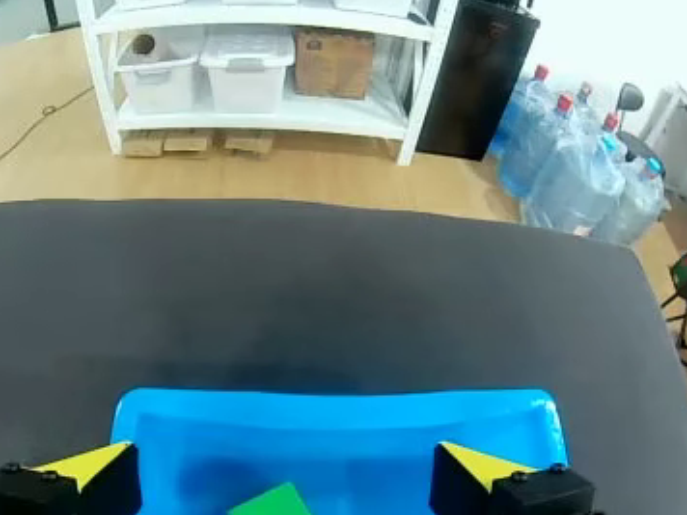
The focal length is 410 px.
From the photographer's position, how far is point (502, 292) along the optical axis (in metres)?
0.275

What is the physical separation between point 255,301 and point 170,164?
134.2 cm

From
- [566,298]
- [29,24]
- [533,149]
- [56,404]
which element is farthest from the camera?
[29,24]

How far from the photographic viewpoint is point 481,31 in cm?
119.2

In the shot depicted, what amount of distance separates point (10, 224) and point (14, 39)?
11.643ft

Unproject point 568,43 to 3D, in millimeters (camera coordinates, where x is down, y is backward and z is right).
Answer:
(-983, -1442, 1017)

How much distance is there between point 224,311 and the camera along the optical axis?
9.01 inches

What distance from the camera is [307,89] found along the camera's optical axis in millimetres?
1441

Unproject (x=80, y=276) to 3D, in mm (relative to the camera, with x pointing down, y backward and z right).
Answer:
(8, -226, -170)

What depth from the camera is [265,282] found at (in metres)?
0.246

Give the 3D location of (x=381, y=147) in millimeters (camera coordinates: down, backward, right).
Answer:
(-442, -1595, 155)

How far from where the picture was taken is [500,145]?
1.600m

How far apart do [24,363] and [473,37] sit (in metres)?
1.468

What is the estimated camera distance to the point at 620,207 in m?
1.165

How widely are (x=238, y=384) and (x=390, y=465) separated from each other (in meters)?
0.090

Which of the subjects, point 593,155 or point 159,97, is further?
point 159,97

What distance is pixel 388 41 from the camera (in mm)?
1514

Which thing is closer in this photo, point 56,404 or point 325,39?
point 56,404

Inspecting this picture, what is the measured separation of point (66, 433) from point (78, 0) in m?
1.359

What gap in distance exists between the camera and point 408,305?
25.3 cm

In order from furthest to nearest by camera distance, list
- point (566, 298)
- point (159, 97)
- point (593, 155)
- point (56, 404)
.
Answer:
point (159, 97) > point (593, 155) > point (566, 298) > point (56, 404)

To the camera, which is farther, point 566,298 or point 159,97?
point 159,97

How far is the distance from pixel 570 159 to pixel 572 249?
107.8cm
